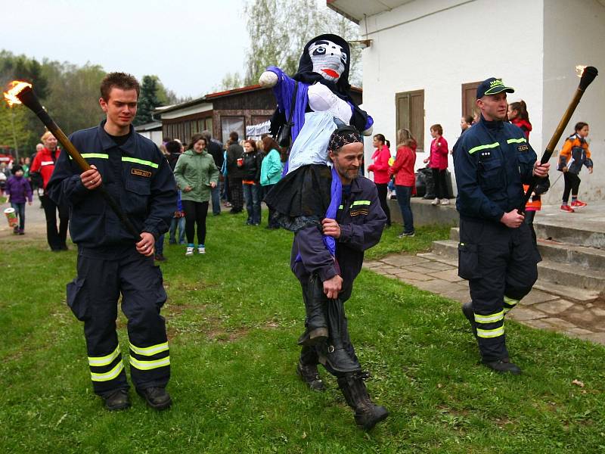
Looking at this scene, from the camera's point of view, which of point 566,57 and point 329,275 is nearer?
point 329,275

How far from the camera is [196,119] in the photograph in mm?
22469

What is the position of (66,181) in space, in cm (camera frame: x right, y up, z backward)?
(-152, 29, -376)

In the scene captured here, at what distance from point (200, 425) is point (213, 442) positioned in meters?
0.22

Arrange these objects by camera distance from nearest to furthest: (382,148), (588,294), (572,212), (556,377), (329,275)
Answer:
(329,275), (556,377), (588,294), (572,212), (382,148)

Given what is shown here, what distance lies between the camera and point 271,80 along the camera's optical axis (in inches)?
163

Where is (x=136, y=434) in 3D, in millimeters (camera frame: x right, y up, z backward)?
(-1040, -1301, -3658)

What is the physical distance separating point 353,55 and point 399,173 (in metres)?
27.6

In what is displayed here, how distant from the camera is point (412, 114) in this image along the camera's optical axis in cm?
1316

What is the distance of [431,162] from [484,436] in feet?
27.8

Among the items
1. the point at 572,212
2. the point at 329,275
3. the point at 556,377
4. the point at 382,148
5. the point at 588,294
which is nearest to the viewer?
the point at 329,275

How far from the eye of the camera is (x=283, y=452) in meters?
3.43

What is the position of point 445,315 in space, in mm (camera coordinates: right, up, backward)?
(1436, -887, -5879)

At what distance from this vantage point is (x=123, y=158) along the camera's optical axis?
391 centimetres

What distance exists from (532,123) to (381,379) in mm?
7315

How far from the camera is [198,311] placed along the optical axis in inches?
252

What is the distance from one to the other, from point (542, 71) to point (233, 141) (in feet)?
24.1

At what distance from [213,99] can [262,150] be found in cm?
738

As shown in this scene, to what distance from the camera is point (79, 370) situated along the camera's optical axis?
471 cm

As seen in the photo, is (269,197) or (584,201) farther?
(584,201)

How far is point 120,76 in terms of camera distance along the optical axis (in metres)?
3.85

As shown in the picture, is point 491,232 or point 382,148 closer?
point 491,232

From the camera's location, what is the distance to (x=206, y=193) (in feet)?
31.1
